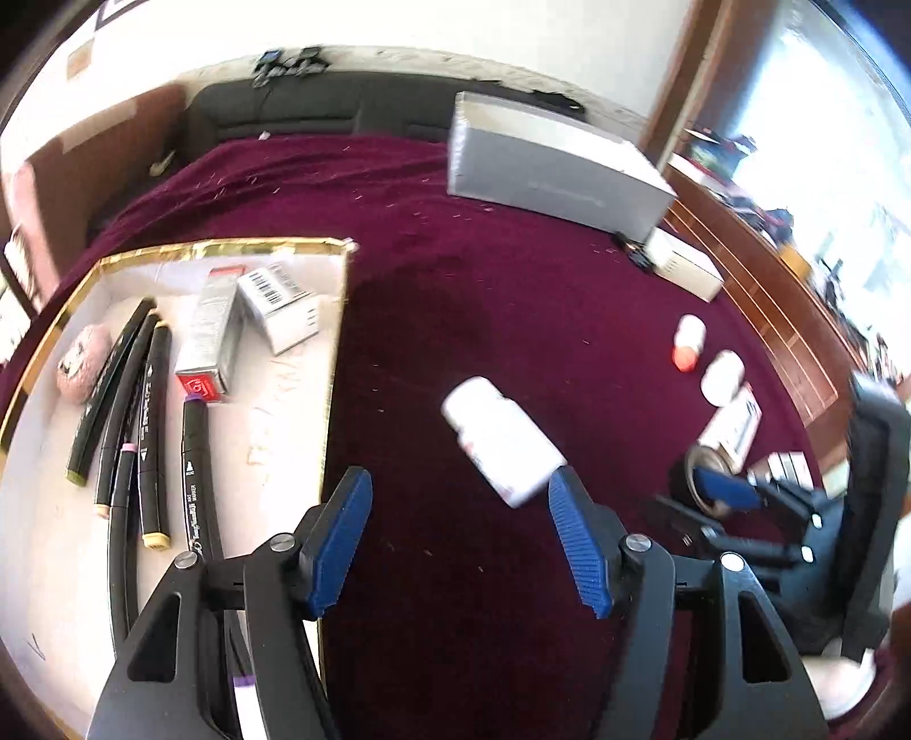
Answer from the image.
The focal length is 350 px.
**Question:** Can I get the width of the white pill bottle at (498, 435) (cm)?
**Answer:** 3.4 cm

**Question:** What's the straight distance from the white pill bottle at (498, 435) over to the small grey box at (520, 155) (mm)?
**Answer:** 326 mm

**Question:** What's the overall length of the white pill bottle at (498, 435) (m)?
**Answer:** 0.064 m

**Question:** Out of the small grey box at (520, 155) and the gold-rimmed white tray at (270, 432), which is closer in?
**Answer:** the gold-rimmed white tray

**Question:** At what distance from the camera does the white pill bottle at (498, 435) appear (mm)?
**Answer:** 157 mm

